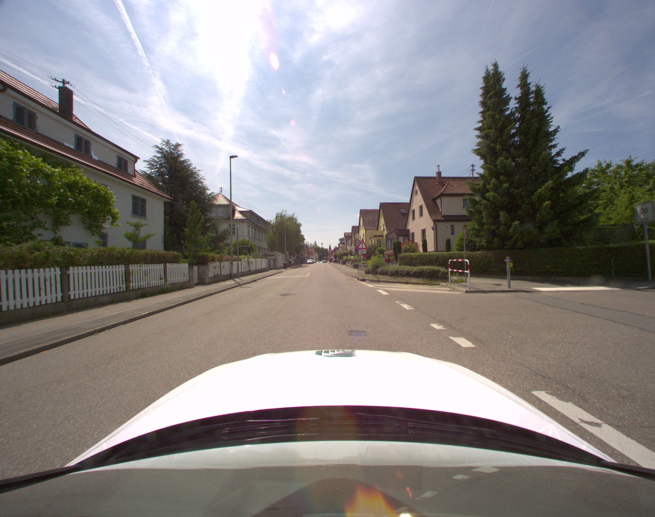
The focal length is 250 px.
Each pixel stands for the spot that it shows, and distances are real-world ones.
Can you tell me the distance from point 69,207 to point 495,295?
727 inches

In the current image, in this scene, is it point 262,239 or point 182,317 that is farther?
point 262,239

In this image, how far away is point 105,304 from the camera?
341 inches

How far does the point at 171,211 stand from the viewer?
926 inches

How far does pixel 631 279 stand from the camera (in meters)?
10.9

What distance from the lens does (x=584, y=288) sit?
9778 millimetres

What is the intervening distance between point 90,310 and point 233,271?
43.1ft

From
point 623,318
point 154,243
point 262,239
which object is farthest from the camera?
point 262,239

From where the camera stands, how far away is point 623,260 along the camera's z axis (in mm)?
11089

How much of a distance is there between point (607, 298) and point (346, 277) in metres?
14.8

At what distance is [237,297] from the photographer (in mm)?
10290

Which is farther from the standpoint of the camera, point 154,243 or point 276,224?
point 276,224

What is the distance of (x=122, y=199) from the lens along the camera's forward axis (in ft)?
54.9

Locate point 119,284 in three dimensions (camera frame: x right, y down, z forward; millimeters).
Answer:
(-8180, 1049, 9439)

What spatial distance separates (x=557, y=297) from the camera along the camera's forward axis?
8228mm

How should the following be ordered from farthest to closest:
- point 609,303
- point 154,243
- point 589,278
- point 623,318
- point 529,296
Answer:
point 154,243, point 589,278, point 529,296, point 609,303, point 623,318

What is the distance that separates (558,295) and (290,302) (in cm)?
934

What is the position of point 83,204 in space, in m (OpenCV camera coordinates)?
(-12.01, -2.50, 11.86)

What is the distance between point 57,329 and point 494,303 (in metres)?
11.5

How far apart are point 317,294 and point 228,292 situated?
5270 millimetres

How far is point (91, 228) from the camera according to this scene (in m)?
12.5

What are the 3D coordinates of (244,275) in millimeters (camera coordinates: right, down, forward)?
(-8118, 1719, 22751)

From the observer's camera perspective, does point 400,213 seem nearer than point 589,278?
No
